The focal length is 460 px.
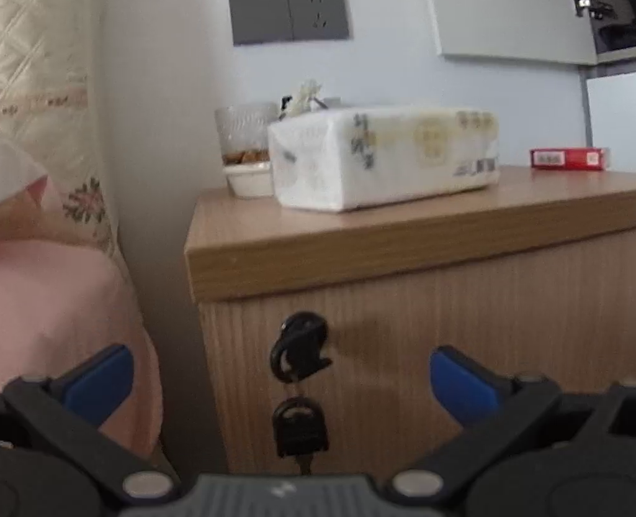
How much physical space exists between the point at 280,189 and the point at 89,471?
0.804 ft

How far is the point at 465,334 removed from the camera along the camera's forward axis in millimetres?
236

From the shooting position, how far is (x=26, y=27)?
15.43 inches

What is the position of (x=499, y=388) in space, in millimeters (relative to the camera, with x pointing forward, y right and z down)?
(100, 43, 31)

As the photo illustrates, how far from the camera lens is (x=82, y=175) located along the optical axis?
46.0 cm

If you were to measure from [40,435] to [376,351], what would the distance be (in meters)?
0.177

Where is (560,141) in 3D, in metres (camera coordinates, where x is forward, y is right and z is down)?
(0.722, 0.438, -0.203)

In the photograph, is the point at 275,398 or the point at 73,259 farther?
the point at 73,259

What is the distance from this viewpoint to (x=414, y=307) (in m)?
0.225

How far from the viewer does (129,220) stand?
1.926 ft

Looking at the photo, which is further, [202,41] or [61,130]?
[202,41]

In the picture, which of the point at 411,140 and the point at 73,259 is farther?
the point at 73,259

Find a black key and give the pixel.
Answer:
(298, 348)

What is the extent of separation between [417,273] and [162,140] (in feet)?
1.542

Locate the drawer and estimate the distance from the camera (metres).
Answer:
(446, 326), 0.232 metres

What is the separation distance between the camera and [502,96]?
679 mm

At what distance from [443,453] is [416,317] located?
6.27 inches

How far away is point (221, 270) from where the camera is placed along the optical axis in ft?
0.621

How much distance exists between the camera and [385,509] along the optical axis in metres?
0.055
